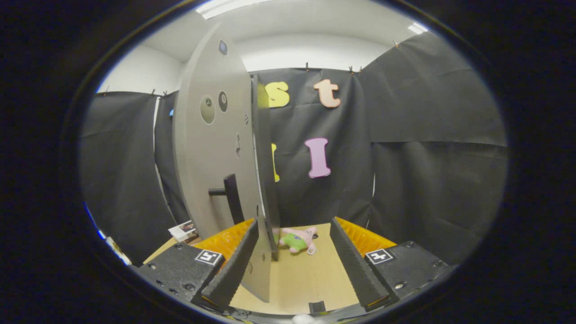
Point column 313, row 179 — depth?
around 102.6 cm
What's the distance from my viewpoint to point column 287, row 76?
around 97.3 cm
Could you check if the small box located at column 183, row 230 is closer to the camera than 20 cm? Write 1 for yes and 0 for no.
0
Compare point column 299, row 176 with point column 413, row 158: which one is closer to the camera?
point column 413, row 158
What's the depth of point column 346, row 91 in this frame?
around 95.6 cm
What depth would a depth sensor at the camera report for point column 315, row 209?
around 104.7 cm
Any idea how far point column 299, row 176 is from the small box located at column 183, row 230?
around 92.5 cm
